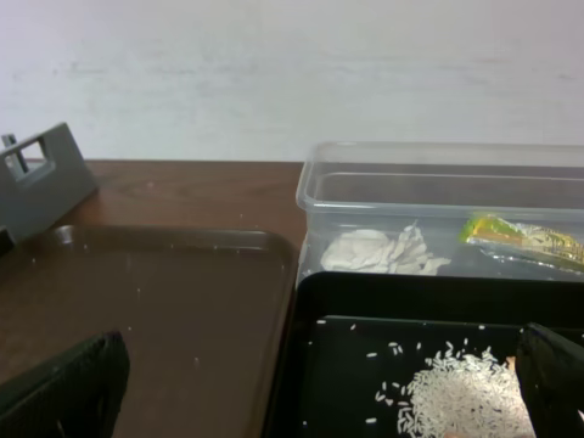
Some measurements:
Q: Depth comparison between the surface at <450, 237> and the surface at <346, 152>: which is farther?
A: surface at <346, 152>
Q: distance from camera to the surface at <96, 107> (inches)?
A: 24.7
Q: Distance of the surface at <293, 119> from the lens (inches)?
A: 23.5
Q: Depth reading at the surface at <197, 74> (inches)?
A: 22.9
Q: How far apart are the surface at <96, 107> and the surface at <346, 152> in real space, point to point (inches)?
A: 17.4
Q: how far apart the surface at <197, 74> and the surface at <232, 192>
In inches, please.
A: 7.4
Q: Distance of the surface at <232, 192> from the lens (inches)?
A: 21.5
Q: In this picture, how far from the camera is the surface at <563, 60> (inches)?
A: 19.7
